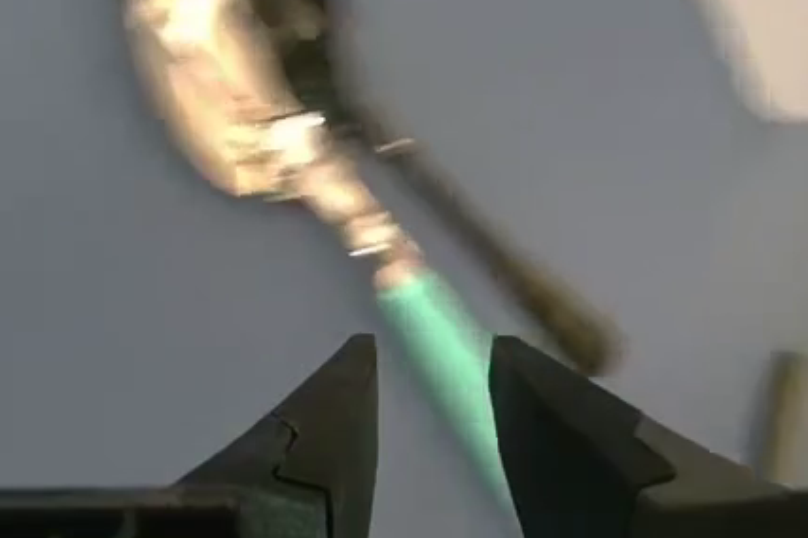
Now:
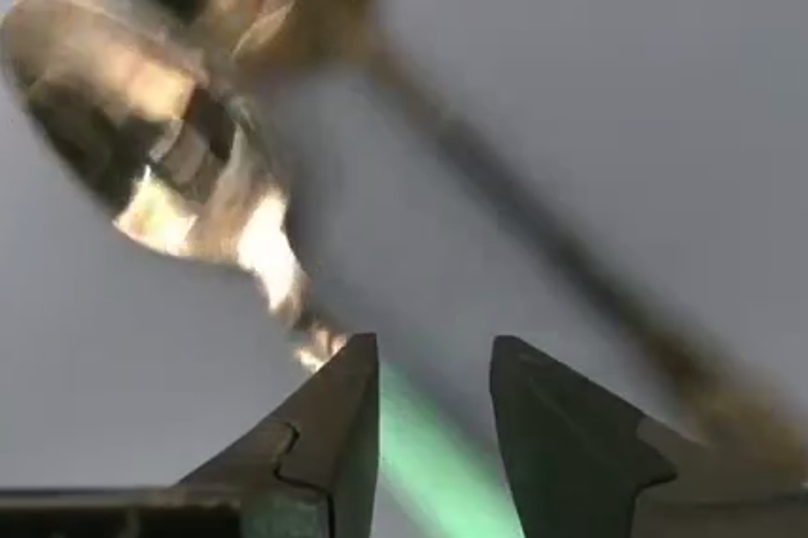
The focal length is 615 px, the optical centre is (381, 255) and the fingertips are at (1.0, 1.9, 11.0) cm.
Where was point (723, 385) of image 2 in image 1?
[563, 313]
